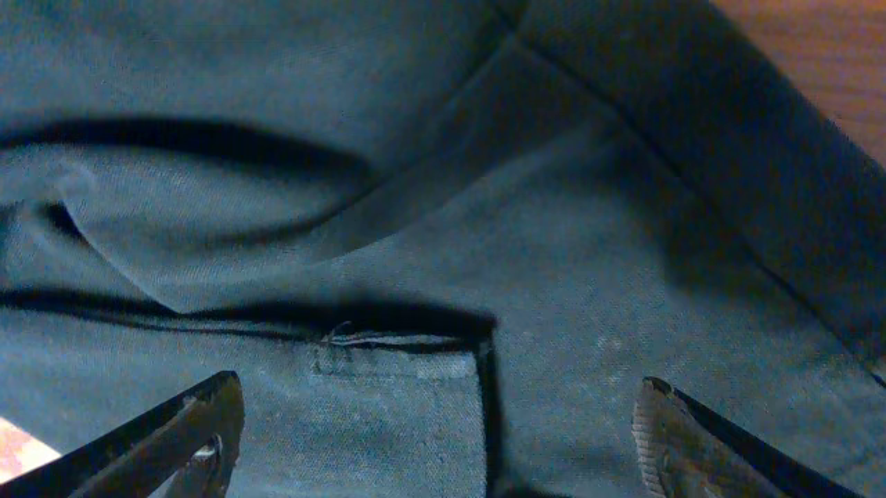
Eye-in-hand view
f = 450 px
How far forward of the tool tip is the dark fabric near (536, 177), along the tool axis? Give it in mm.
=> 46 mm ahead.
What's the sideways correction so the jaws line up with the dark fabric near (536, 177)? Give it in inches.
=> About 1.0 in right.
